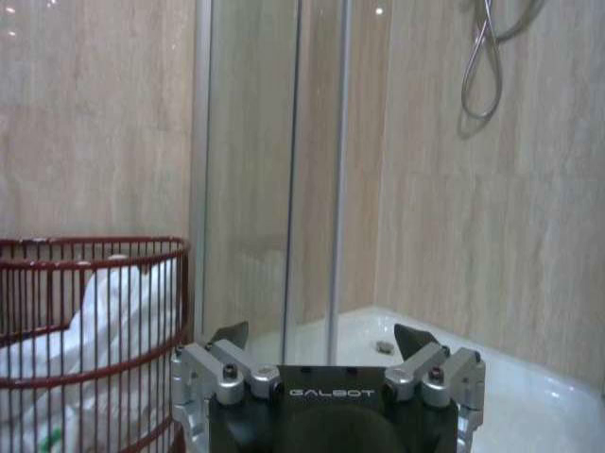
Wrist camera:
quick check: the hamper located at 84,322 or pixel 264,62 closer to cam?
the hamper located at 84,322
quick check: pixel 368,352 or pixel 313,55 closer to cam?
pixel 313,55
quick check: pixel 290,247 or pixel 498,403 closer to cam?
pixel 290,247
quick check: pixel 418,111 or pixel 176,245 closer to cam?
pixel 176,245
How far does the hamper located at 84,322 sit from pixel 290,247, in mm?
~339 millimetres
Compute the norm of the vector from pixel 264,62 to pixel 418,111. Answer in mm.
~757 millimetres
need distance pixel 368,352 to pixel 176,245
Answer in mm.
~657 millimetres
